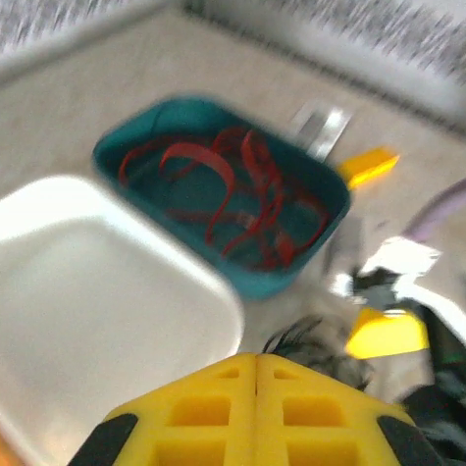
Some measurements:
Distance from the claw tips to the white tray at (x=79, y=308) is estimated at 29.6 centimetres.
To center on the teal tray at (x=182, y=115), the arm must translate left.
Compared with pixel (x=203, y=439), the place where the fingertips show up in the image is higher.
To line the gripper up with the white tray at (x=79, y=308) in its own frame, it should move 15.7 centimetres to the left and 13.9 centimetres down.
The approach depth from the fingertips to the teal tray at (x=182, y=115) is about 39.3 centimetres.
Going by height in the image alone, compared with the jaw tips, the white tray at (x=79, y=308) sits higher.
